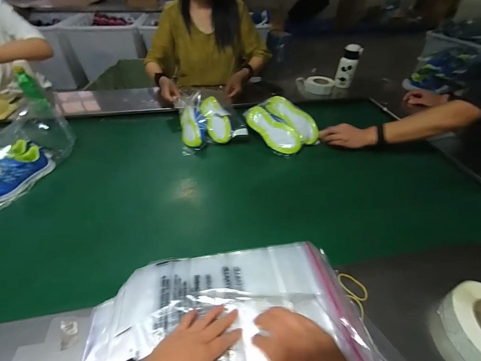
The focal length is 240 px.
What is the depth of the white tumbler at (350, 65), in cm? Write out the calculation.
Opposite edges: (356, 43), (339, 87)
Real span ~ 23.3 cm
Span in pixels = sqrt((356 - 339)**2 + (87 - 43)**2) = 47 px
Distance from the camera = focal length * real span / span in pixels = 240 * 23.3 / 47 = 119.0 cm
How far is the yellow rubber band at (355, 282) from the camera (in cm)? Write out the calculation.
Opposite edges: (338, 274), (367, 299)
Real span ~ 7.5 cm
Span in pixels = sqrt((367 - 338)**2 + (299 - 274)**2) = 38 px
Distance from the camera = focal length * real span / span in pixels = 240 * 7.5 / 38 = 47.4 cm
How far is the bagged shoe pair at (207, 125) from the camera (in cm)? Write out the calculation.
Opposite edges: (182, 152), (248, 130)
Real span ~ 25.9 cm
Span in pixels = sqrt((248 - 182)**2 + (152 - 130)**2) = 70 px
Distance from the camera = focal length * real span / span in pixels = 240 * 25.9 / 70 = 88.8 cm
